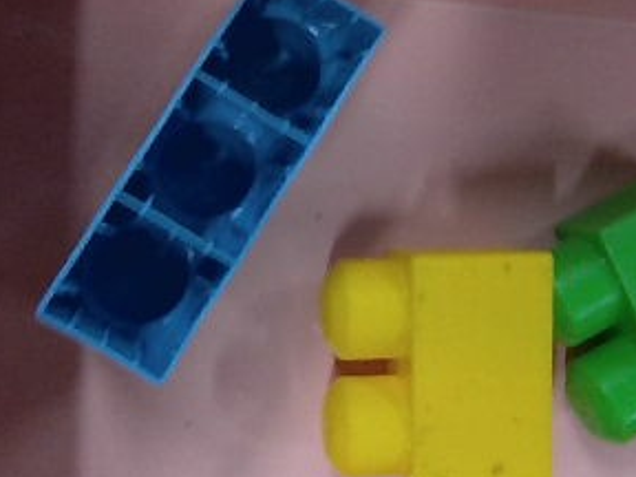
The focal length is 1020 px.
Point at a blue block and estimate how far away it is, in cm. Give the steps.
Pixel: (263, 93)
Edge pixels: (152, 132), (271, 208)
Apparent size = sqrt((271 - 152)^2 + (208 - 132)^2) = 141 px
Real size: about 3.6 cm
Distance from the camera = focal length * real size / apparent size = 1020 * 3.6 / 141 = 26.0 cm
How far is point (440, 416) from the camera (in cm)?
28.7
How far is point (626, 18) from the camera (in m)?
0.32
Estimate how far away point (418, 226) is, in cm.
31.9
